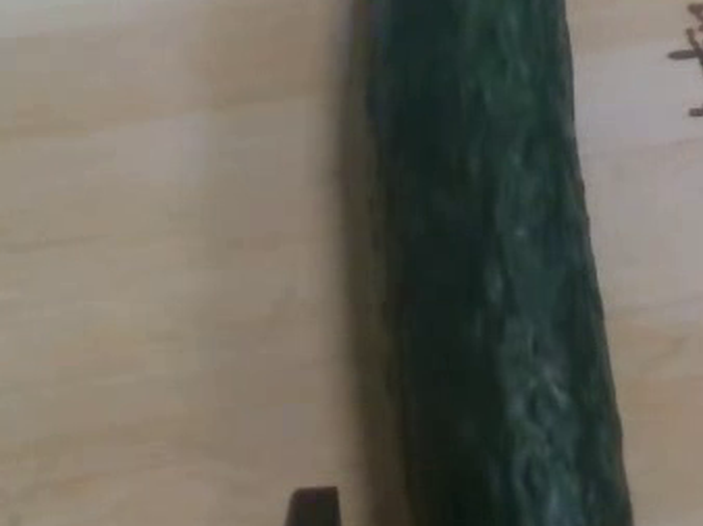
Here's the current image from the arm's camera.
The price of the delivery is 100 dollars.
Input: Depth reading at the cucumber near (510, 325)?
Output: around 19.3 cm
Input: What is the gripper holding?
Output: Nothing
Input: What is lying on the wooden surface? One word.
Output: Cucumber
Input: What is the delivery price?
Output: 100 dollars
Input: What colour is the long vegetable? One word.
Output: Green
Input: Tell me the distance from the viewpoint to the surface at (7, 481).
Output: around 21.6 cm
